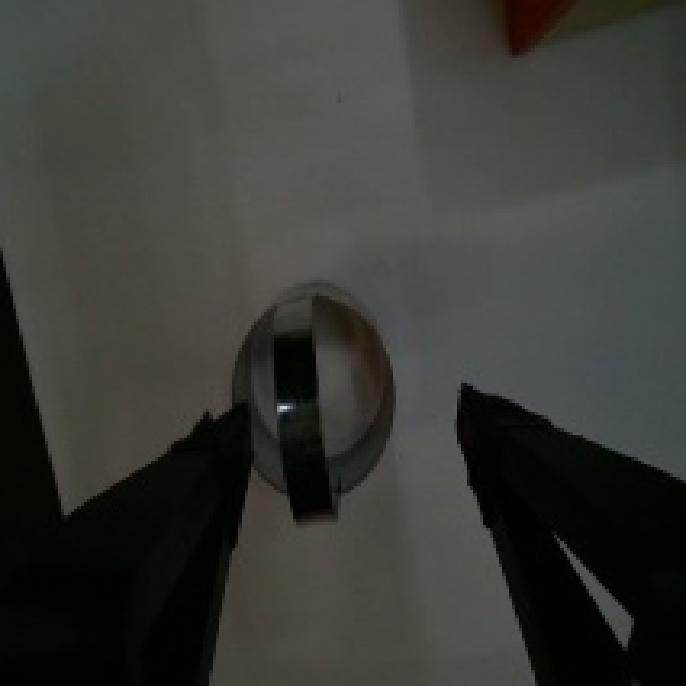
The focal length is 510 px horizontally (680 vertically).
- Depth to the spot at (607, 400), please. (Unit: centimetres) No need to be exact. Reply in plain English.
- I'd estimate 20 centimeters.
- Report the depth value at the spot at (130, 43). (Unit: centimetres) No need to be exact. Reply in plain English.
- Depth: 19 centimeters.
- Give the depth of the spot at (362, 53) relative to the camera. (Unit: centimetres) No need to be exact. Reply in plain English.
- 19 centimeters, roughly.
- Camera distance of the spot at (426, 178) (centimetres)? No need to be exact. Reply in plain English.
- Estimated at 20 centimeters.
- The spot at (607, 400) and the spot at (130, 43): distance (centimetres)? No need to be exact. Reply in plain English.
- Around 21 centimeters, point to point.
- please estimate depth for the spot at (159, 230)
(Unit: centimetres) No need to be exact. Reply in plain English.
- Estimated at 20 centimeters.
